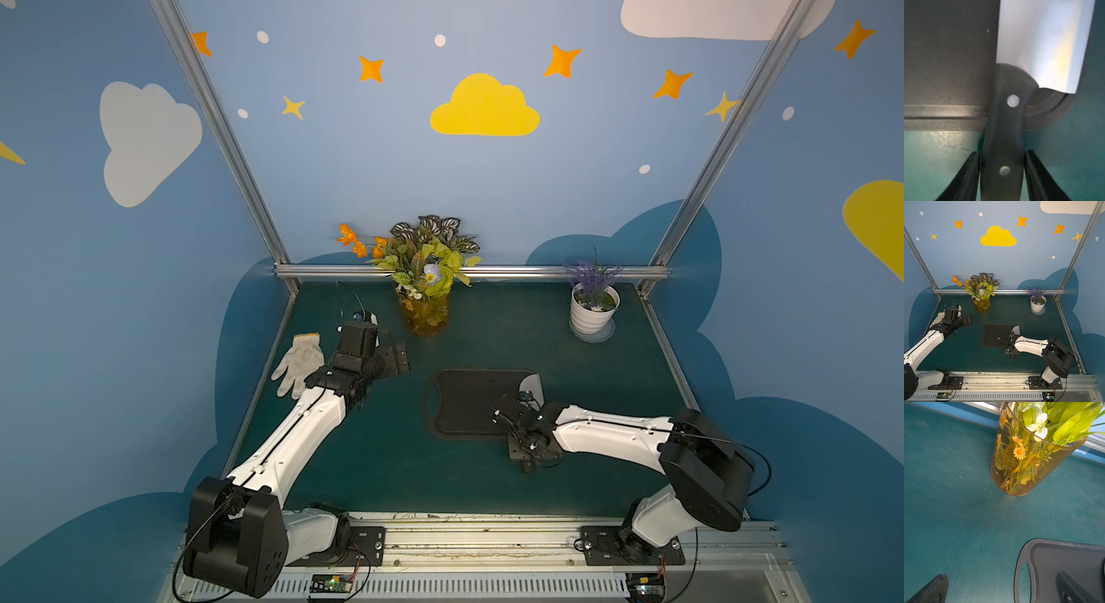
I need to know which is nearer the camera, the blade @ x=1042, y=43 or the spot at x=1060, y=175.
the blade @ x=1042, y=43
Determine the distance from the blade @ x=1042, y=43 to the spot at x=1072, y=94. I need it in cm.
5.2 cm
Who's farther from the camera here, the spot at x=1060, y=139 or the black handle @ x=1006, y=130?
the spot at x=1060, y=139
